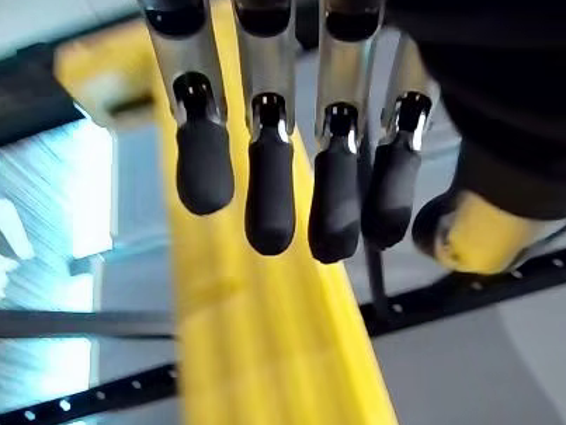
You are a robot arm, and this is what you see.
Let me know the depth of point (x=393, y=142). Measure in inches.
5.0
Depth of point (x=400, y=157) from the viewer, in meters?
0.127
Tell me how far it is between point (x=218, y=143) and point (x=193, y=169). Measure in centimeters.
0.9
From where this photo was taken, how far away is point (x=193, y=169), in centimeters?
10.5
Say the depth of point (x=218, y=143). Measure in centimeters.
10.8
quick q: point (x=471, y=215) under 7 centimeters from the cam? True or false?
False
